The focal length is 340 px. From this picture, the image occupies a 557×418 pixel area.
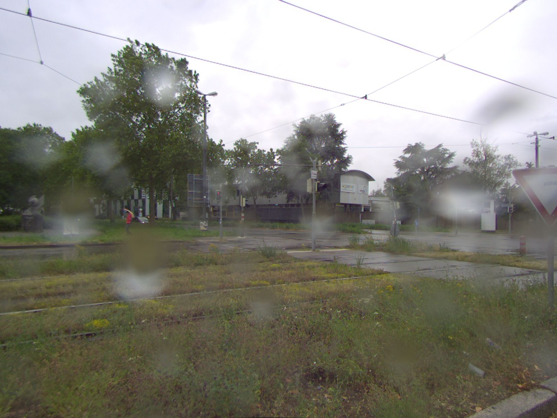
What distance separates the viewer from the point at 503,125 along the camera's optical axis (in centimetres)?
470

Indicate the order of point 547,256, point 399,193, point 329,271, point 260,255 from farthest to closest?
point 399,193 → point 547,256 → point 260,255 → point 329,271

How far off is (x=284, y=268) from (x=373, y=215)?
5011 cm

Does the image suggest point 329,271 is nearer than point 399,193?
Yes

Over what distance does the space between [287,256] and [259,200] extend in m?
62.2

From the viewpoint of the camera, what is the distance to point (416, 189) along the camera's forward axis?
50176 mm

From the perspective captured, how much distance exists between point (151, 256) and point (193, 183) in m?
19.4

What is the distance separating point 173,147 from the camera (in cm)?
3035

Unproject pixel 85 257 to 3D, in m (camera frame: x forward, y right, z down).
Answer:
(8.94, -5.11, 1.25)

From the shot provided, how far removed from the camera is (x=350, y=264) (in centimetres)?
927

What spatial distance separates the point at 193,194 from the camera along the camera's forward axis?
2878 cm

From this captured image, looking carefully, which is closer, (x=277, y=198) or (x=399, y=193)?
(x=399, y=193)

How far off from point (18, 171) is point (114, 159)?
55.6 ft

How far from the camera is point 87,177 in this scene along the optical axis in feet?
111

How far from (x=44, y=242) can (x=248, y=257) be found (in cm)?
941

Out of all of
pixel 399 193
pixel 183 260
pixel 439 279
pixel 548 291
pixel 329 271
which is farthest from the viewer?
pixel 399 193

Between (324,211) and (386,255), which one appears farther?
(324,211)

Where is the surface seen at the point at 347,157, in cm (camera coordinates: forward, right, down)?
(5651, 1138, -812)

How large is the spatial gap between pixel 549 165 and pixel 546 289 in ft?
7.63

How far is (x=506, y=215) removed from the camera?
15.5 feet

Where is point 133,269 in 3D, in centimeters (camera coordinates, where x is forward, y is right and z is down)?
(841, -359, 145)

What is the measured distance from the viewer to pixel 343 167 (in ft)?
188

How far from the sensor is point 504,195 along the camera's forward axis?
4.73 m
